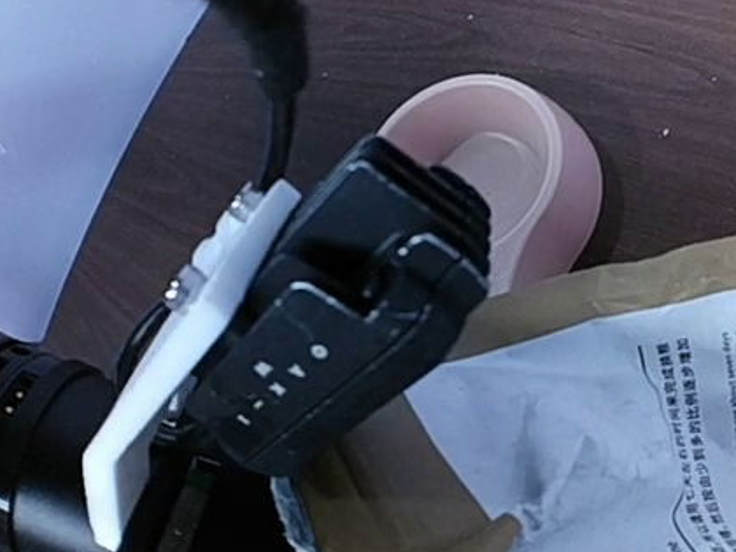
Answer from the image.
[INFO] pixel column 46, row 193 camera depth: 660mm
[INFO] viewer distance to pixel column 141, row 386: 85mm
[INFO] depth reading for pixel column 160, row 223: 589mm
